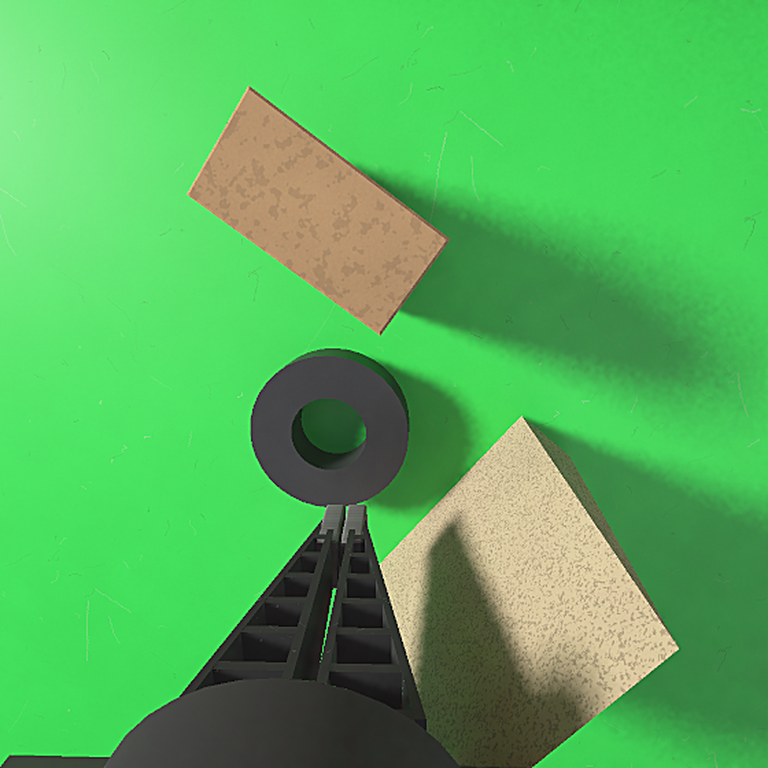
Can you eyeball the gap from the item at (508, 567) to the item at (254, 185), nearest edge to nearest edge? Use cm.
7 centimetres

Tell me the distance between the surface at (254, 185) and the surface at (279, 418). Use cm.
10 centimetres

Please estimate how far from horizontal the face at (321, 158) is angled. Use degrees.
0°

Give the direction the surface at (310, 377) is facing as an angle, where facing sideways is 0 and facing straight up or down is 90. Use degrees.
90°

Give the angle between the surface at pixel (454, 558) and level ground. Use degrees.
90°

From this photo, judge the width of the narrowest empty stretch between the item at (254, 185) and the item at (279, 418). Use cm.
2 centimetres

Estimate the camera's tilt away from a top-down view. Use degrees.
14°

